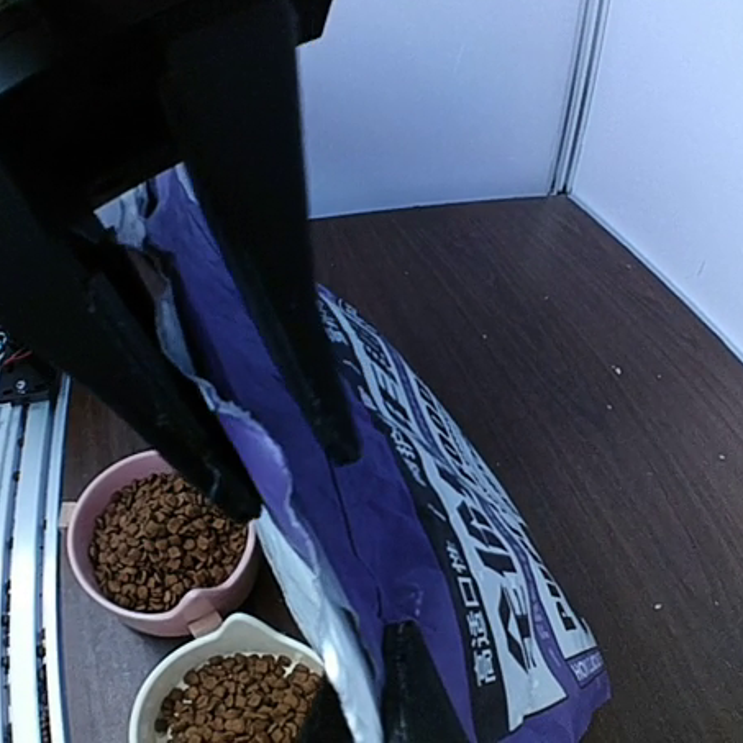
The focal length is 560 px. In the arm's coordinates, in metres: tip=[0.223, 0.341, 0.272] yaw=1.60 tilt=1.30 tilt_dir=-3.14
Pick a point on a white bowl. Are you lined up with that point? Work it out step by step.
White bowl: at (241, 635)
Spot straight below the gripper: below the image
Gap right in the image ≈ -0.066 m
Gap up in the image ≈ 0.075 m
Image right, in the arm's axes = (cos(yaw), sin(yaw)) = (cos(1.60), sin(1.60)) = (-0.029, 1.000)
Image up, in the arm's axes = (-sin(yaw), cos(yaw)) = (-1.000, -0.029)
Move = gap right · image right + gap up · image up = -0.066 · (-0.029, 1.000) + 0.075 · (-1.000, -0.029) = (-0.073, -0.068) m
Goal = tip + move = (0.223, 0.341) + (-0.073, -0.068) = (0.150, 0.273) m
Distance to move = √((-0.073)² + (-0.068)²) = 0.100 m
Lined up (within 0.02 m)? 0.100 ≥ 0.02, so no
